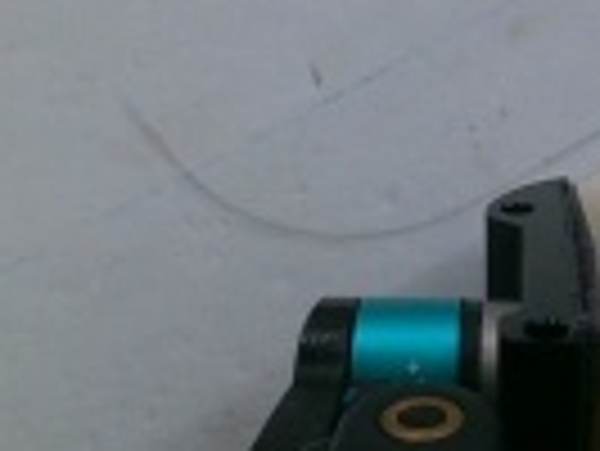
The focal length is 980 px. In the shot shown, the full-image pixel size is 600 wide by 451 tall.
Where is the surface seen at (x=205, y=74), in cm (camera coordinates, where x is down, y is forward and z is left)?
(-2.0, 13.6, 1.2)

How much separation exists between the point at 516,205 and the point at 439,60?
0.162 ft

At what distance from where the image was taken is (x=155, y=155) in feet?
0.43

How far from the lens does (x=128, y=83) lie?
136mm

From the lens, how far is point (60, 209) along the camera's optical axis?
0.416 feet

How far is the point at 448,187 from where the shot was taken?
123 mm

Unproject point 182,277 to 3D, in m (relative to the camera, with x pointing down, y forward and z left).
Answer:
(0.006, 0.120, 0.013)

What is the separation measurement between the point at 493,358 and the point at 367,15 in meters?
0.07

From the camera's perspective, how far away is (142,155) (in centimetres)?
13.0

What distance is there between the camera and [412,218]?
121mm

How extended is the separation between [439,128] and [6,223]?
2.12 inches

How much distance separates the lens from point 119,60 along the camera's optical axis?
13.8 cm

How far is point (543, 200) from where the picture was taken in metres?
0.09

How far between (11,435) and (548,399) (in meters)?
0.06

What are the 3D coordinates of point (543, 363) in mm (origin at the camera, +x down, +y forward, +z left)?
(10, 72, -18)

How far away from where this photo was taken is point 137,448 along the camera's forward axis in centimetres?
11.0
